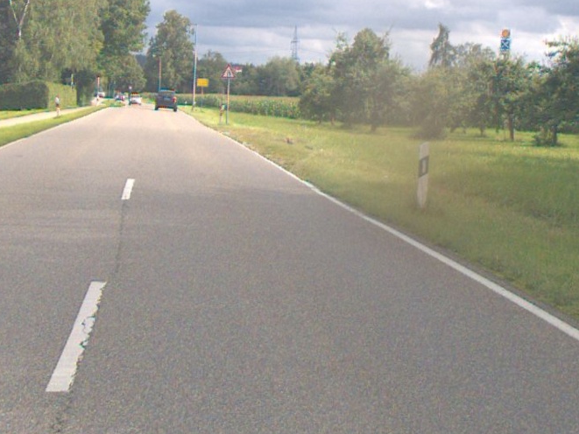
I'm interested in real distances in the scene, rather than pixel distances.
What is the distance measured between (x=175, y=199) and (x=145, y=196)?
24.7 inches

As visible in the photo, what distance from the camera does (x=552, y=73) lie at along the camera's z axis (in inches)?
3017

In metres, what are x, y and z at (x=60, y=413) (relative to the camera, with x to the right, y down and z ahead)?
(-1.10, 0.89, 6.86)

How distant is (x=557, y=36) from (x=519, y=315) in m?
69.1

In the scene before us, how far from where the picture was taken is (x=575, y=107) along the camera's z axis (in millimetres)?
74726

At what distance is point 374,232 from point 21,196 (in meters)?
5.54

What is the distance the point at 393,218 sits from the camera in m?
17.8

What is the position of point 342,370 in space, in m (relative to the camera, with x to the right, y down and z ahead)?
(0.29, 0.80, 7.90)

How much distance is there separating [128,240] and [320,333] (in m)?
5.53

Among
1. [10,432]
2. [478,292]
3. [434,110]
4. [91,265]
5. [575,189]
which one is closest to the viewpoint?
[10,432]

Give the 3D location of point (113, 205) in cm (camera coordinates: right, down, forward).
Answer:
(-223, -14, 1793)

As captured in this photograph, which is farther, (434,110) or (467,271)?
(434,110)

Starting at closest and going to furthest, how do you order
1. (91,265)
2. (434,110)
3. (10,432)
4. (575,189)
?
(10,432) < (91,265) < (575,189) < (434,110)

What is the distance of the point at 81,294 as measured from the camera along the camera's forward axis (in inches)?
416

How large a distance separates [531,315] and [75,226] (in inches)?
271

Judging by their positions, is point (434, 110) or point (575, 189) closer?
point (575, 189)

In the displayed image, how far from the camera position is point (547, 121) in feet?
248

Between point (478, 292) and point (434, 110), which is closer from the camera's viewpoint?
point (478, 292)

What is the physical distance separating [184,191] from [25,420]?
1385 cm

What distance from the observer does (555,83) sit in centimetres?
7703

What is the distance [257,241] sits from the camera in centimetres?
1436

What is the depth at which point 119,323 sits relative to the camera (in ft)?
30.6

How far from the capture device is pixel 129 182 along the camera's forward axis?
71.7 feet
